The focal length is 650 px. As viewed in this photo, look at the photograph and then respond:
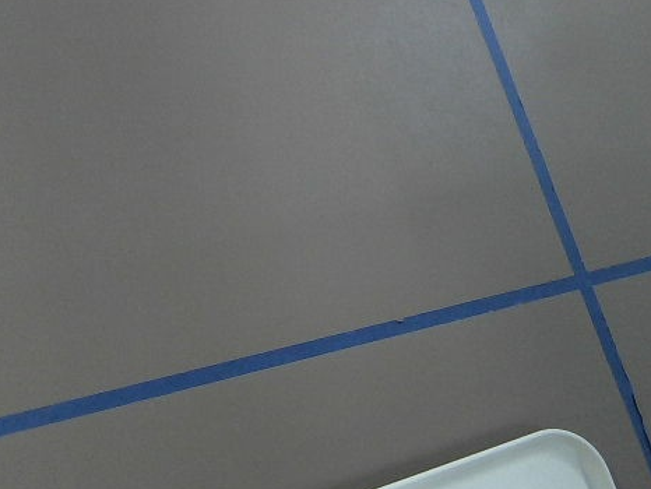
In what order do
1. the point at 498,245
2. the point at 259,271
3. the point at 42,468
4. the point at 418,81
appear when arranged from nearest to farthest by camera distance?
the point at 42,468 < the point at 259,271 < the point at 498,245 < the point at 418,81

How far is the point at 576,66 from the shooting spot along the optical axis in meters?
0.49

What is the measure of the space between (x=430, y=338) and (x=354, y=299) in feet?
0.18

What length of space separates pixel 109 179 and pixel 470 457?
0.28 m

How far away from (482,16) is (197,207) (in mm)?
264

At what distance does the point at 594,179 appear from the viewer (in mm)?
466

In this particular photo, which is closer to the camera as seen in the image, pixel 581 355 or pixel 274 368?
pixel 274 368

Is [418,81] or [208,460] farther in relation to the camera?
[418,81]

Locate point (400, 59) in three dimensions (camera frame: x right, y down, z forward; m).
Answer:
(0.054, -0.134, 0.470)

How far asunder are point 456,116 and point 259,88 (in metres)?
0.14

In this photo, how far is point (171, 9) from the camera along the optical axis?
0.45 m

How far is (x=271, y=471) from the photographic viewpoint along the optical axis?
36.8 centimetres

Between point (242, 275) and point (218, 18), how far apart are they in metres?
0.19

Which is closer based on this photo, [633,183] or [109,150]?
[109,150]

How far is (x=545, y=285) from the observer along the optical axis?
17.06 inches

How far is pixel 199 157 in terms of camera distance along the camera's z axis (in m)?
0.42

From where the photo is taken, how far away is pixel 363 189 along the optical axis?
43.3 cm

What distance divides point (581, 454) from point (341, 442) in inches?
5.85

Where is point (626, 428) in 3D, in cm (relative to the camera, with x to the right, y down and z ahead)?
(19.2, 11.7, 41.1)

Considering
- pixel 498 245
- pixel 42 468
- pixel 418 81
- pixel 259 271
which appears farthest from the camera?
pixel 418 81

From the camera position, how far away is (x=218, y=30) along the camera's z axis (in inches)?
17.83

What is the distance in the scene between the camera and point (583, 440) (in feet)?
1.28

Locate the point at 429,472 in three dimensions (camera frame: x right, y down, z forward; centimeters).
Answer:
(6.0, 13.1, 37.0)
